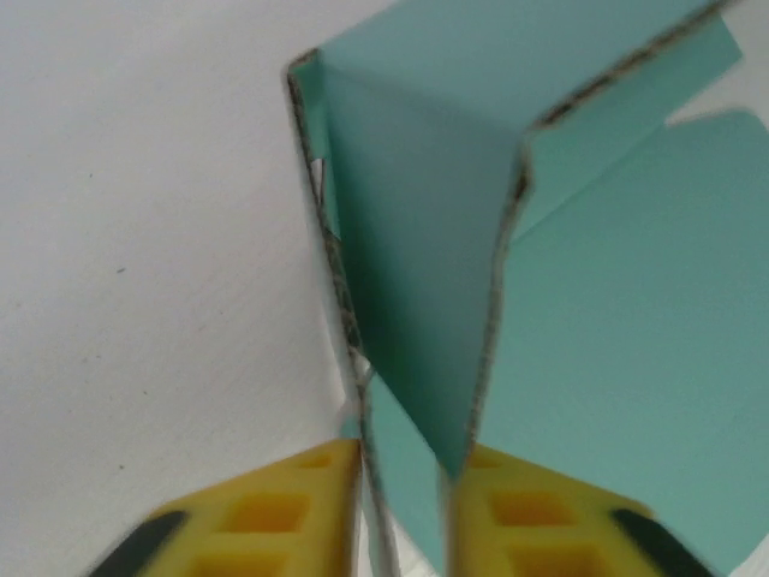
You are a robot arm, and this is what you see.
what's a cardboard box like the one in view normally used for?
packaging or storing things
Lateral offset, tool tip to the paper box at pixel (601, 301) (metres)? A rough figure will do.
Estimate: 0.07 m to the right.
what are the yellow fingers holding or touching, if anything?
seemingly the edge of the teal cardboard
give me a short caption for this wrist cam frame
Open teal cardboard box at the gripper
